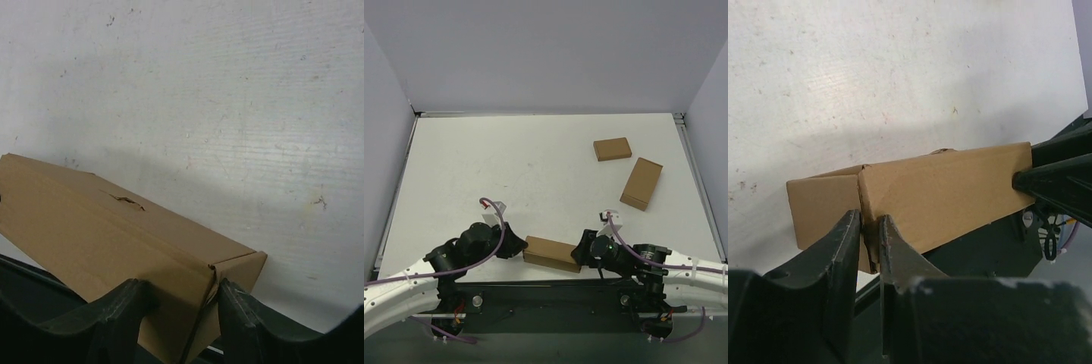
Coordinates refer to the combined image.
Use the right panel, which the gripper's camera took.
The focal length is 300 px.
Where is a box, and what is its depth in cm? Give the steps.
Position in the image: (941, 193)
Opposite edges: (907, 159), (924, 252)
Size in the image = √((924 − 907)² + (252 − 159)²) = 95 px
True size ≈ 5.4 cm
Depth = focal length × true size / size in the image = 300 × 5.4 / 95 = 17.1 cm
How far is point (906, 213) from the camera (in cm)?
16.2
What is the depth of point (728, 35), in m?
0.190
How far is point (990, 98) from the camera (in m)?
0.377
